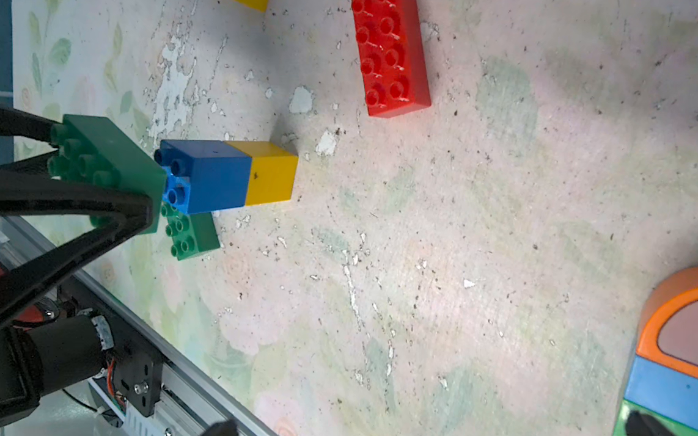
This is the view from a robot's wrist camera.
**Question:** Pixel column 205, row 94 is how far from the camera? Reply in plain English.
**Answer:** 0.36 m from the camera.

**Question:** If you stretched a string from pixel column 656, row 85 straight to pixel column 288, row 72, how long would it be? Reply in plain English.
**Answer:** Somewhere around 0.23 m.

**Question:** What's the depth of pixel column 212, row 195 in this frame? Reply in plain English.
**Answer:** Roughly 0.27 m from the viewpoint.

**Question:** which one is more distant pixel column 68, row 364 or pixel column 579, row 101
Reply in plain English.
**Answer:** That would be pixel column 68, row 364.

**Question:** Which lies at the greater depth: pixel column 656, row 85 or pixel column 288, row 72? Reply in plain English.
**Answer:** Pixel column 288, row 72 is the farther one.

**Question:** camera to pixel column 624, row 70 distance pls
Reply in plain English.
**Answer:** The camera is 0.17 m from pixel column 624, row 70.

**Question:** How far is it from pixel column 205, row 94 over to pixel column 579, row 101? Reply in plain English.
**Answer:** Somewhere around 0.29 m.

